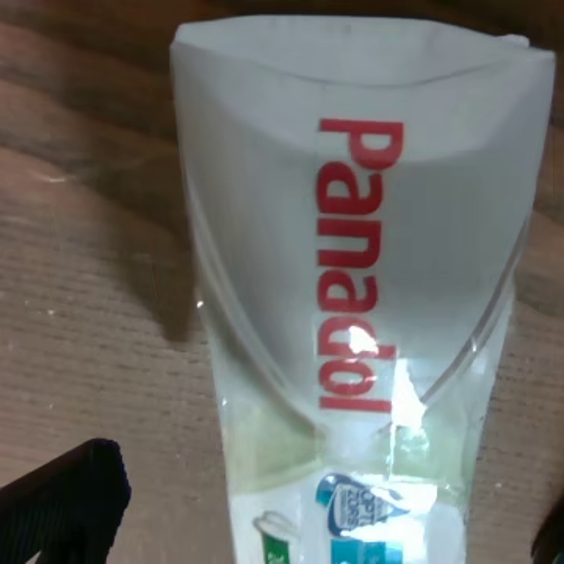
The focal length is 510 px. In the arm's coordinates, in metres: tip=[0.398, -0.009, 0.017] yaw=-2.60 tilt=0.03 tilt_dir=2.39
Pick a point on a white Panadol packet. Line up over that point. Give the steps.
White Panadol packet: pixel (362, 119)
Going straight down, the gripper lands at: (349, 463)
Gap right in the picture ~ 0.001 m
Gap up in the picture ~ 0.062 m
Picture right, in the arm's axes = (cos(yaw), sin(yaw)) = (cos(-2.60), sin(-2.60)) = (-0.857, -0.516)
Picture up, in the arm's axes = (-sin(yaw), cos(yaw)) = (0.516, -0.857)
Move = gap right * picture right + gap up * picture up = 0.001 * (-0.857, -0.516) + 0.062 * (0.516, -0.857) = (0.031, -0.054) m
New position = tip + move = (0.398, -0.009) + (0.031, -0.054) = (0.429, -0.063) m
Distance to move = sqrt(0.031**2 + (-0.054)**2) = 0.062 m
Lined up before the move (within 0.02 m)? 0.062 >= 0.02, so no
